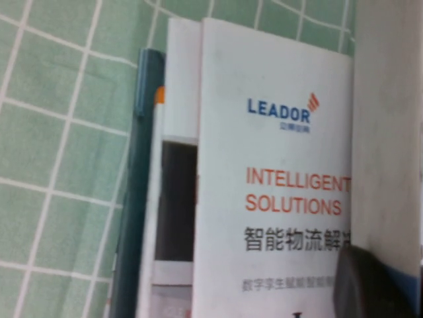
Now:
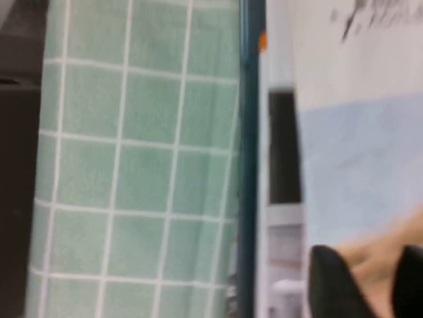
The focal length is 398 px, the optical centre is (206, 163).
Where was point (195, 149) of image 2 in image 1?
[72, 197]
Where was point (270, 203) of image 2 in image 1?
[156, 259]
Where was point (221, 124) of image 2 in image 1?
[105, 173]
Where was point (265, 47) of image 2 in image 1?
[162, 101]
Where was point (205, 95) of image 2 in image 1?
[90, 141]
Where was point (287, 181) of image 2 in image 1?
[175, 236]
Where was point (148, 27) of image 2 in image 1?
[36, 62]
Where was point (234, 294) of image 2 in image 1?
out of view
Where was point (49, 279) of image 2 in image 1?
out of view
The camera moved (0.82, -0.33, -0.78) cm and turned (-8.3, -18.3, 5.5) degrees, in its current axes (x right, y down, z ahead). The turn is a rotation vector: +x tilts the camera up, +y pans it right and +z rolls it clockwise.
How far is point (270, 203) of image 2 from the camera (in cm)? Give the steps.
In image 1: (156, 259)
Lens distortion: small
Corrected for the turn = (156, 259) rotated by (8.3, 18.3, -5.5) degrees = (291, 198)
Parallax in x = 291 - 270 = 21 px
Pixels from centre = 291 - 206 = 85 px
Depth = (focal length * move right - pixels from centre * move ahead) / parallax = (398 * 0.82 - 85 * (-0.78)) / 21 = (326.36 - (-66.3)) / 21 = 392.66 / 21 = 18.7 cm
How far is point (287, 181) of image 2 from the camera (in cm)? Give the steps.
In image 1: (175, 236)
Lens distortion: small
Corrected for the turn = (175, 236) rotated by (8.3, 18.3, -5.5) degrees = (308, 175)
Parallax in x = 308 - 287 = 21 px
Pixels from centre = 308 - 206 = 102 px
Depth = (focal length * move right - pixels from centre * move ahead) / parallax = (398 * 0.82 - 102 * (-0.78)) / 21 = (326.36 - (-79.56)) / 21 = 405.92 / 21 = 19.3 cm
